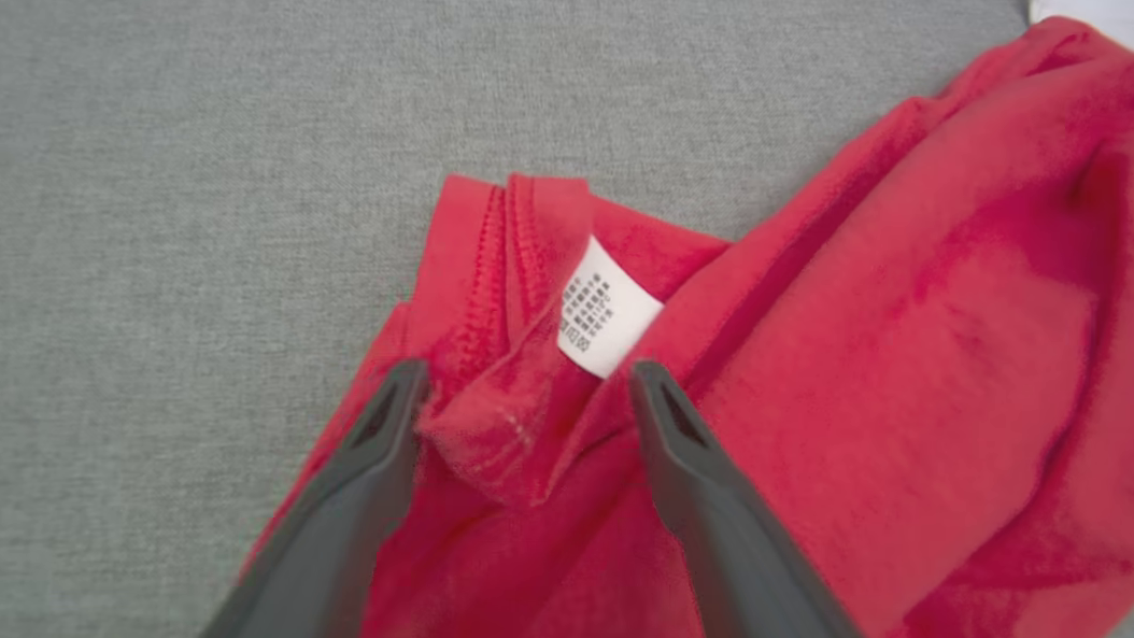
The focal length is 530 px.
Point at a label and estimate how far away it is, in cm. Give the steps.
Location: (603, 310)
Opposite edges: (566, 285), (637, 341)
Size in the image = sqrt((637 - 566)**2 + (341 - 285)**2) = 90 px
Actual size ~ 2.1 cm
Depth = focal length * actual size / size in the image = 530 * 2.1 / 90 = 12.4 cm
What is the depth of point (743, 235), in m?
0.149
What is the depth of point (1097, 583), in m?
0.114
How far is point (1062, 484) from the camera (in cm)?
11.6
